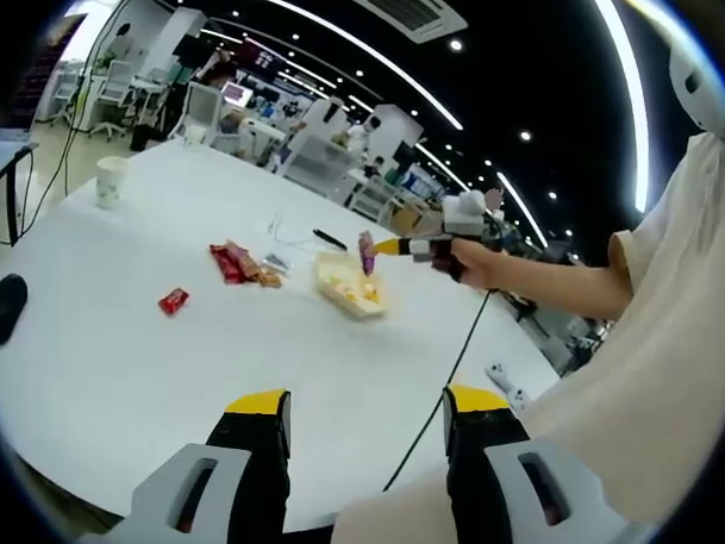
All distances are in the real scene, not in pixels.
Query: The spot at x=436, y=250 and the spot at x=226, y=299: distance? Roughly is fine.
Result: Approx. 336 mm
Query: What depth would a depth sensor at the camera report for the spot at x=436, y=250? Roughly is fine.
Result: Approx. 390 mm
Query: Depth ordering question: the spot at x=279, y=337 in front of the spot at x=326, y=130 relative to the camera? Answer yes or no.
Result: Yes
